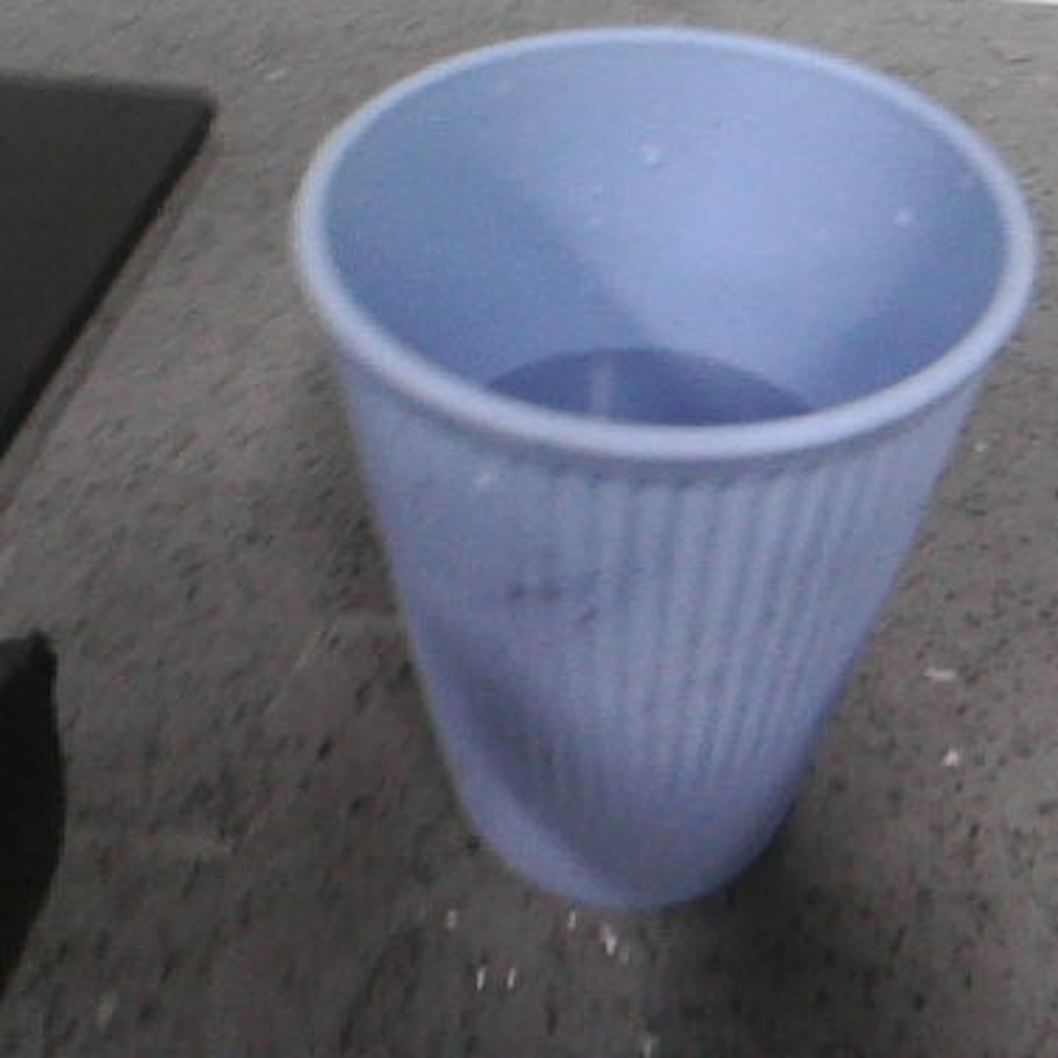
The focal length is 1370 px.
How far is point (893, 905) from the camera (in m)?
0.209
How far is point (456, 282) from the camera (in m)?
0.196
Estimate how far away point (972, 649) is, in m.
0.246
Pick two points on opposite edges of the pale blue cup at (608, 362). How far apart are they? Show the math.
True span ≈ 10.5 cm
Edges: (435, 729), (762, 40)
Apparent span = √((762 − 435)² + (729 − 40)²) = 763 px
